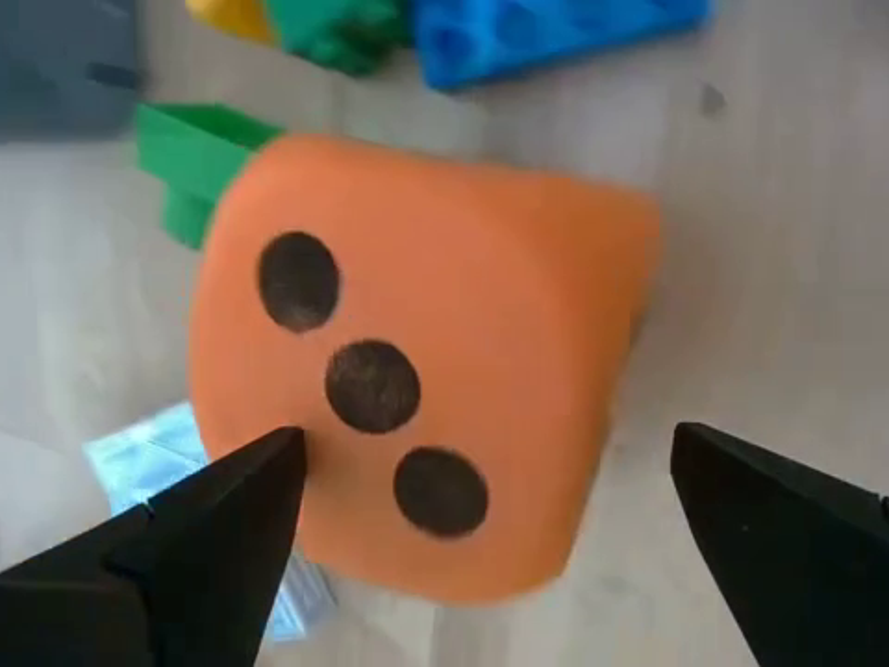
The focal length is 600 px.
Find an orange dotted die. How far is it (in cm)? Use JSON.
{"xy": [423, 352], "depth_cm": 10.3}
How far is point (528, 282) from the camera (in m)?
0.093
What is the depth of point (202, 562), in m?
0.070
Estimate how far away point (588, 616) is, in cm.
19.0
